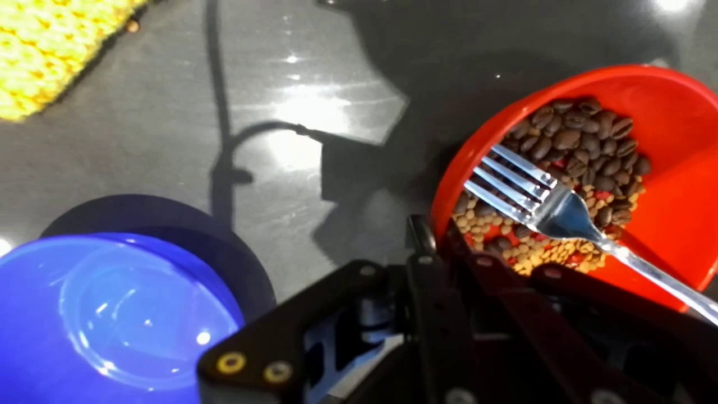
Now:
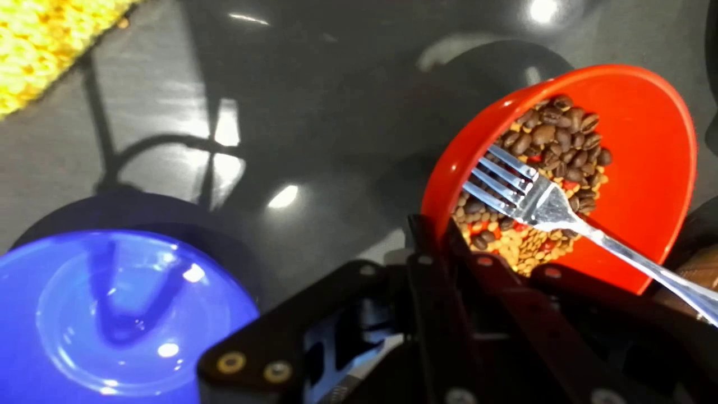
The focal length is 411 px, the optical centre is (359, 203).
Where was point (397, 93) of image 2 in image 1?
[422, 101]
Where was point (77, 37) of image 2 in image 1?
[81, 42]
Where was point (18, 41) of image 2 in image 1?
[26, 47]
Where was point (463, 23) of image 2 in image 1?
[506, 19]
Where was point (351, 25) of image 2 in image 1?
[370, 24]
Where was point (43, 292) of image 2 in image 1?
[65, 282]
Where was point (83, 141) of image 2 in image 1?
[99, 142]
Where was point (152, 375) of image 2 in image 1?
[161, 371]
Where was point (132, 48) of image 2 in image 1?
[142, 51]
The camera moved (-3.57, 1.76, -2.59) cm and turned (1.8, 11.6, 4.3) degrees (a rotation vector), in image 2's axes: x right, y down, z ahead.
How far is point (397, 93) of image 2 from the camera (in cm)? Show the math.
In image 1: (422, 101)
Lens distortion: small
Without the rotation = (422, 101) rotated by (-1.8, -11.6, -4.3) degrees = (331, 114)
Shift in x = 331 − 397 = -66 px
Pixels from centre = 331 − 359 = -28 px
Depth = (focal length × move right − pixels from centre × move ahead) / shift = (411 × (-3.57) − (-28) × (-2.59)) / (-66) = (-1467.27 − 72.52) / (-66) = -1539.79 / (-66) = 23.3 cm
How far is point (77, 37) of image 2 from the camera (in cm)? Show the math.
In image 1: (81, 42)
Lens distortion: small
Without the rotation = (81, 42) rotated by (-1.8, -11.6, -4.3) degrees = (-71, 57)
Shift in x = -71 − 77 = -148 px
Pixels from centre = -71 − 359 = -430 px
Depth = (focal length × move right − pixels from centre × move ahead) / shift = (411 × (-3.57) − (-430) × (-2.59)) / (-148) = (-1467.27 − 1113.7) / (-148) = -2580.97 / (-148) = 17.4 cm
